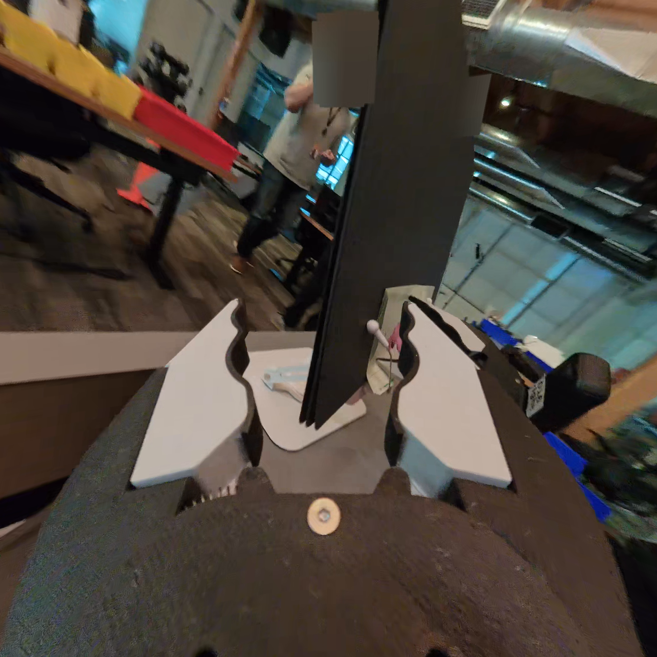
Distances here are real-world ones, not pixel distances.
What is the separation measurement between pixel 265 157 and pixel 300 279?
1246 millimetres

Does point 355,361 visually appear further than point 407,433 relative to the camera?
Yes

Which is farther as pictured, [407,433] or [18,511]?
[18,511]

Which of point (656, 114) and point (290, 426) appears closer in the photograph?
point (290, 426)

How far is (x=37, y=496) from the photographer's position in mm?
187

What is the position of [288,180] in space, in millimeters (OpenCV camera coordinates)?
(-316, -1162, 2169)

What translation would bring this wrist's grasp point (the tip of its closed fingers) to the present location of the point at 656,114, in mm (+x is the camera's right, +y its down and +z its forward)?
(2282, -1476, 1767)

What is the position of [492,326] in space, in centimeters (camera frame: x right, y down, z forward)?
(146.7, -2.0, 246.9)

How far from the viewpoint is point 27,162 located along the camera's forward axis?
1894mm

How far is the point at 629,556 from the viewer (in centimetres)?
35.8

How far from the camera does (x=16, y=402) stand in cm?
22.0

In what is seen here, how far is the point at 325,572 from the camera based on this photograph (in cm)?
4.3

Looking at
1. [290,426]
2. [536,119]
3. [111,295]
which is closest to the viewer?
[290,426]

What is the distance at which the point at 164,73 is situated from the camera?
1329 millimetres

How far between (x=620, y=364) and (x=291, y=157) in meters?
5.853

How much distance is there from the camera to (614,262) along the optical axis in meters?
4.941

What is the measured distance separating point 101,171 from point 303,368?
3190 mm

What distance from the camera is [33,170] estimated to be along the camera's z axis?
1.855 m

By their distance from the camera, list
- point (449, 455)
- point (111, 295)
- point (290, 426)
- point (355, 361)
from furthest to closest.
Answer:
point (111, 295) > point (290, 426) > point (355, 361) > point (449, 455)

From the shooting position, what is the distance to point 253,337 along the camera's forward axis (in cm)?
47.8

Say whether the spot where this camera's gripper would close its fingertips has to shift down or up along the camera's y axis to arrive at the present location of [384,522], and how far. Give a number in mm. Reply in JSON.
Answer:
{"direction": "down", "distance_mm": 49}

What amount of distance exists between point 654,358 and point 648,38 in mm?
2209

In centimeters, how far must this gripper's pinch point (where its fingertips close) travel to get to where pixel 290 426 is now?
25.5

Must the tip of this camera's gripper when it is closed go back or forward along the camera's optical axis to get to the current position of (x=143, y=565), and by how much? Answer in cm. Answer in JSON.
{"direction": "back", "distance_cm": 10.8}

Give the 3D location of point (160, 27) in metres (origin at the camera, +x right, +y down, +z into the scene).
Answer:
(-3.035, -5.431, 4.974)

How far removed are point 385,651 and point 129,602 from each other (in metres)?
0.037

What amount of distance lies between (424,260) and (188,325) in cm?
147.6
